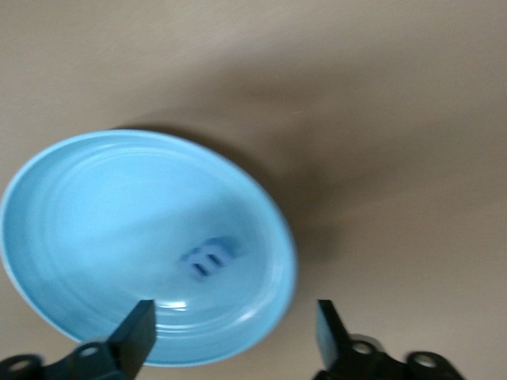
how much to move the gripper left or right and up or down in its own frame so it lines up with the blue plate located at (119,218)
Aligning the claw with the blue plate located at (119,218) in the gripper's frame takes 85 mm to the left and 41 mm up.

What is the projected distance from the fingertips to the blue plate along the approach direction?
Counting only the direction the gripper points, the blue plate is ahead of the jaw tips by 52 mm.

